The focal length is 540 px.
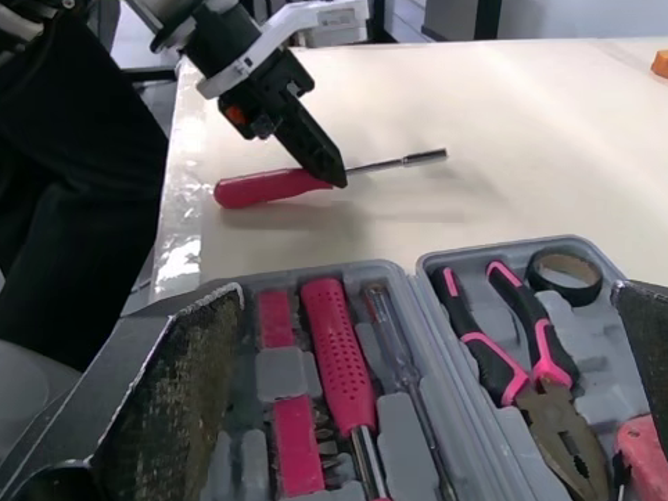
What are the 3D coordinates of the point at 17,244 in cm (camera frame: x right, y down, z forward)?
(-50.6, -1.0, 89.7)

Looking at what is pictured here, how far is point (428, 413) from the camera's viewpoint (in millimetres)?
241

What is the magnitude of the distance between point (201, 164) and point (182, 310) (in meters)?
0.417

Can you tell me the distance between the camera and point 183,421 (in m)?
0.074

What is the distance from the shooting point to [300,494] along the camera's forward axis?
0.691ft

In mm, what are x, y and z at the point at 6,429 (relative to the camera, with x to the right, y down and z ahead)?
(-197, 108, 334)

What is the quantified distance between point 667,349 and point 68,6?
340mm

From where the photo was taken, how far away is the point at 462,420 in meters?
0.232

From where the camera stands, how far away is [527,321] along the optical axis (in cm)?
27.8

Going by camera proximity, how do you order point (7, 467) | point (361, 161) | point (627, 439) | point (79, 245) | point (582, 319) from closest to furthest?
point (7, 467)
point (627, 439)
point (582, 319)
point (361, 161)
point (79, 245)

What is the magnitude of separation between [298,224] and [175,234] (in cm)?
8.7

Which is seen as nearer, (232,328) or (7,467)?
(7,467)

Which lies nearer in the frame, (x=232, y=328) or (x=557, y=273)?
(x=232, y=328)

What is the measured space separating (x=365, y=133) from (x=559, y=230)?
205 millimetres

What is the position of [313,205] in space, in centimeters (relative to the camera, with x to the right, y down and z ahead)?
(-1.5, -3.4, 40.7)

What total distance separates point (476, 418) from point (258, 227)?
215 millimetres

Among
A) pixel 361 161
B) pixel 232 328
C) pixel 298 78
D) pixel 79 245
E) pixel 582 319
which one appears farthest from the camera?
pixel 79 245

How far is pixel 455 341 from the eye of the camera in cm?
26.8

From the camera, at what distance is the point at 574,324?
0.908 feet

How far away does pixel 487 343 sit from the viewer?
0.264m

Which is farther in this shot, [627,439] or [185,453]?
[627,439]

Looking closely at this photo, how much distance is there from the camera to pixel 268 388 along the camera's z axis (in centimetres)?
25.1

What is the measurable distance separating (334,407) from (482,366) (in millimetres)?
75
